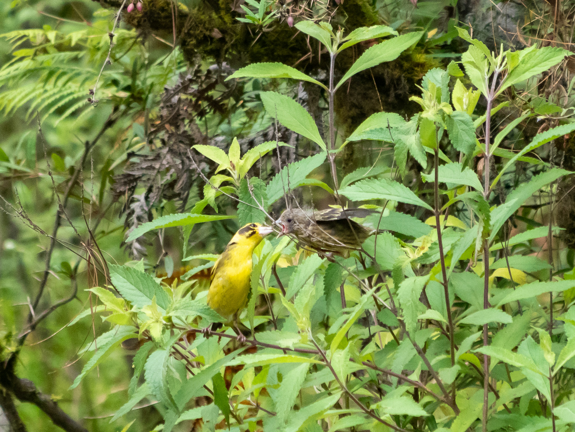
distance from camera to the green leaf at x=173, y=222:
57.2 centimeters.
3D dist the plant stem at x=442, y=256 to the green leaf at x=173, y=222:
23.3 centimeters.
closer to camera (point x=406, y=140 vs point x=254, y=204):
Point x=406, y=140.
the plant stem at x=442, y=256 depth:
51.5 centimeters.
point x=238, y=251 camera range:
74.4 centimeters.
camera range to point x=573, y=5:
82.0 centimeters.
